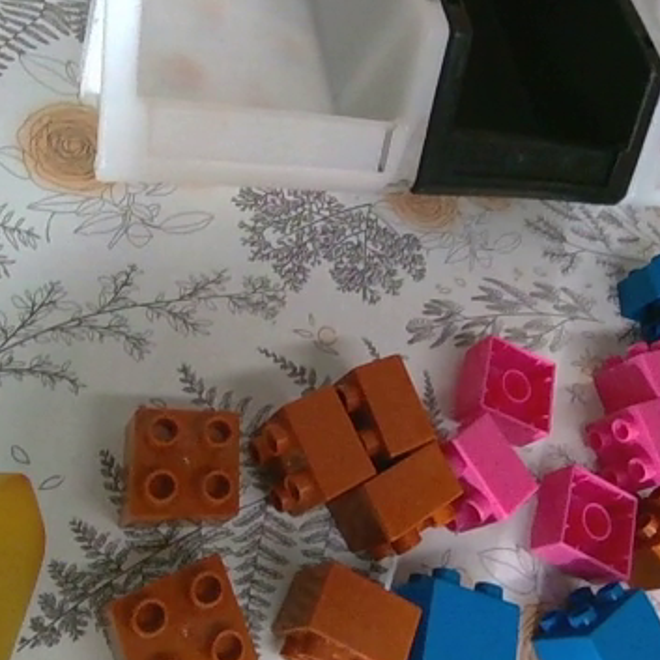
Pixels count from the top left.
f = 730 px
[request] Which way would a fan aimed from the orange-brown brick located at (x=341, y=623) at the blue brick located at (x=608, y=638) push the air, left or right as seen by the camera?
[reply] right
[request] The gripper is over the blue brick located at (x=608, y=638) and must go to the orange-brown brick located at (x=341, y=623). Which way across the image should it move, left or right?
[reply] left
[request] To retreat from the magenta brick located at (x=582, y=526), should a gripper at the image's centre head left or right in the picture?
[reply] left
